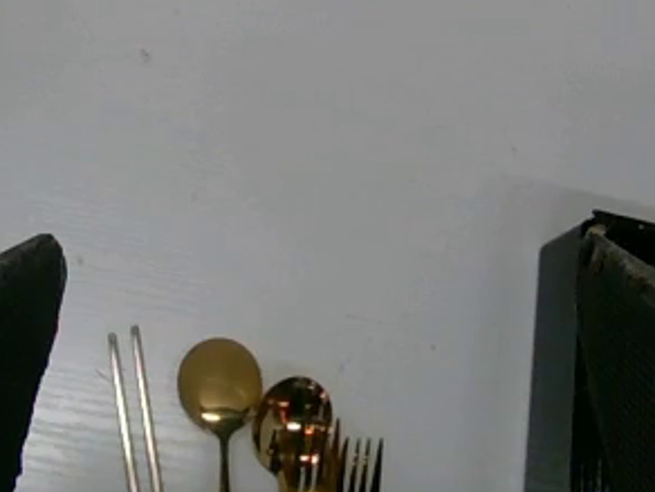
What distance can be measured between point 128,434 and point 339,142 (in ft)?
0.607

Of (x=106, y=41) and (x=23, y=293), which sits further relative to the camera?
(x=106, y=41)

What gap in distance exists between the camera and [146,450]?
0.425 metres

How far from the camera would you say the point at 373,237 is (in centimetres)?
47.6

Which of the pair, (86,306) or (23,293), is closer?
(23,293)

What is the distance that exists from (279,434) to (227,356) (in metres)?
0.046

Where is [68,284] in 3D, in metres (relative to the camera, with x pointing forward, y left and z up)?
(0.435, 0.126, -0.018)

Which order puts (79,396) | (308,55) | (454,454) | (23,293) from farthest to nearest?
(308,55) → (454,454) → (79,396) → (23,293)

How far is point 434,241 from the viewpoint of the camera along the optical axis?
48.3 centimetres

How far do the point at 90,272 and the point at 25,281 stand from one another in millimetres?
315

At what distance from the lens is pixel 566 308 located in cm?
45.4

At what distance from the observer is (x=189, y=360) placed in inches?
17.21

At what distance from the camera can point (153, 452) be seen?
1.395ft

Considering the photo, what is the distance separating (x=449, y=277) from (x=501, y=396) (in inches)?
2.65

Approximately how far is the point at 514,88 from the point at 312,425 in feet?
0.759

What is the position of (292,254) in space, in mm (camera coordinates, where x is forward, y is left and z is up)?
(463, 18, -4)

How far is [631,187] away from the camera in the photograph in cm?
51.9

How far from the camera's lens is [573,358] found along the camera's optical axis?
43.6 cm

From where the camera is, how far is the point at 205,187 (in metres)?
0.462

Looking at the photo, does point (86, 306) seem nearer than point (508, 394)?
Yes

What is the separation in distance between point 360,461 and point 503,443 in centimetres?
7.7

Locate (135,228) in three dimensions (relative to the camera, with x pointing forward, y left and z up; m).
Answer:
(0.448, 0.096, 0.010)

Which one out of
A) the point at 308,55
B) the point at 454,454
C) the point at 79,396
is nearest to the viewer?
the point at 79,396
